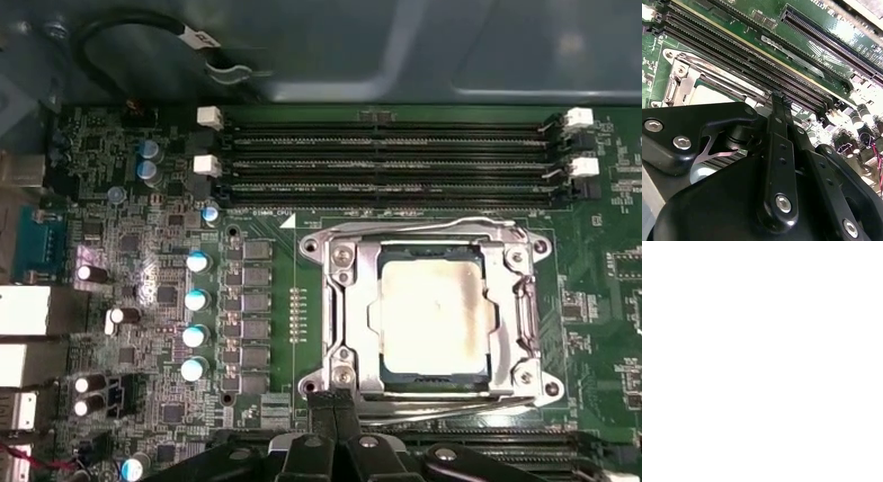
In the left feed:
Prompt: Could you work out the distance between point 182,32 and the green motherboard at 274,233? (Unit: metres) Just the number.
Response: 0.081

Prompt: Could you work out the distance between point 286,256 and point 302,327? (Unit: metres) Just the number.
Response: 0.029

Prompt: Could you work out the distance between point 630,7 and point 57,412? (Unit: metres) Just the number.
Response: 0.242

